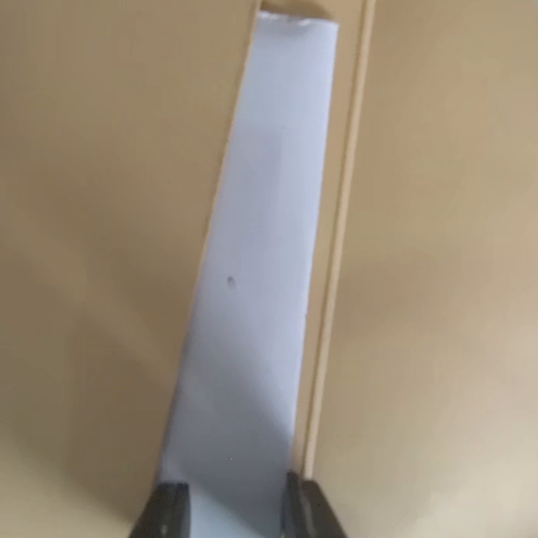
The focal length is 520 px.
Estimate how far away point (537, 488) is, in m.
0.101
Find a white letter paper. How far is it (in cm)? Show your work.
Location: (258, 239)
Opposite edges: (189, 324), (303, 339)
Size in pixels = sqrt((303 - 189)^2 + (339 - 324)^2) = 115 px
Actual size: about 2.0 cm
Depth = focal length * actual size / size in pixels = 520 * 2.0 / 115 = 9.0 cm
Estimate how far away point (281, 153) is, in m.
0.085
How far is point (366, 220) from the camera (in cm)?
8.6
